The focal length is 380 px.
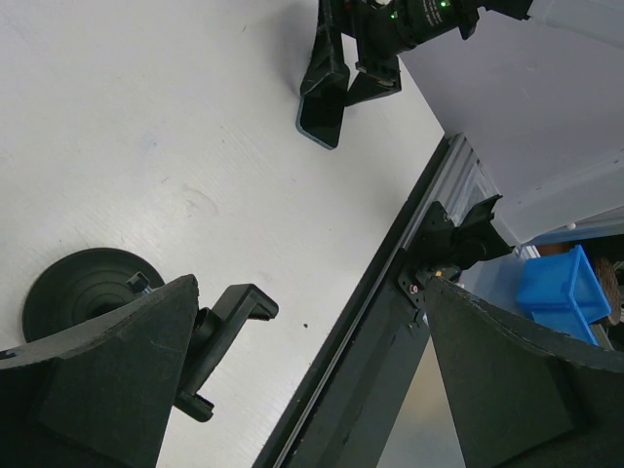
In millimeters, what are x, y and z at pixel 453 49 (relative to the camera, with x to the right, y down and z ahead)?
(253, -347, 688)

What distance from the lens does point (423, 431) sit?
1.888 ft

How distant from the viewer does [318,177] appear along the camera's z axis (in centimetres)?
51.9

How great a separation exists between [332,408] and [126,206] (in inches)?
13.04

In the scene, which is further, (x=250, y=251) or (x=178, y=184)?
(x=250, y=251)

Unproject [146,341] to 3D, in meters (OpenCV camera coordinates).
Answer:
(-0.046, 0.028, 0.105)

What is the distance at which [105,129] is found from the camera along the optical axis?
35.6 cm

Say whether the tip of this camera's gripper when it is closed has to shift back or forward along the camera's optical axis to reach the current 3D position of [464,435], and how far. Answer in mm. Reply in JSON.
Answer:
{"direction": "back", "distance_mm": 39}

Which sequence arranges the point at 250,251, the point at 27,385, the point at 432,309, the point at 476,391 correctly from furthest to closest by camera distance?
the point at 250,251 > the point at 432,309 > the point at 476,391 > the point at 27,385

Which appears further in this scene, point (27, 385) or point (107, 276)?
point (107, 276)

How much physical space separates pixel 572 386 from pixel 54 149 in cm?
38.9

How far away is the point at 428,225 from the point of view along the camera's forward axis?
64.9 centimetres

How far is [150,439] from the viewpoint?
4.23 inches

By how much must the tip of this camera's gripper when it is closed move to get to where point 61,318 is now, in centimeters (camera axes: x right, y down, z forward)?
(-20.0, 4.5, 15.3)

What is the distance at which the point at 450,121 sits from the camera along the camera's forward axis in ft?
2.608

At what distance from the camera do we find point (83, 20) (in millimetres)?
358

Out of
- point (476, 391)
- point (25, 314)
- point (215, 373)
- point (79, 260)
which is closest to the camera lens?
point (476, 391)

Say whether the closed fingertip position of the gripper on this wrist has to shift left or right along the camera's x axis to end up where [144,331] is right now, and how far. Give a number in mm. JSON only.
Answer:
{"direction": "left", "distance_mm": 44}

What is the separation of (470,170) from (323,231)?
1.464 ft

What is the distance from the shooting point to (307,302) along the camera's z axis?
0.475 meters

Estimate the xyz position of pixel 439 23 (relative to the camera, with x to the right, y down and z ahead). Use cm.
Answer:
(13.4, -23.2, 40.6)

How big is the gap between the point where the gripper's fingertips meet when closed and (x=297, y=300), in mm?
321

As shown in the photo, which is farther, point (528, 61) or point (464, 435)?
point (528, 61)

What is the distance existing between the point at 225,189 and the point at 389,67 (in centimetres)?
26.1

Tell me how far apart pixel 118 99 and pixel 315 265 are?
0.283 m

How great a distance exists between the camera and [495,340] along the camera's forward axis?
0.297 feet

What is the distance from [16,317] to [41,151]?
0.137m
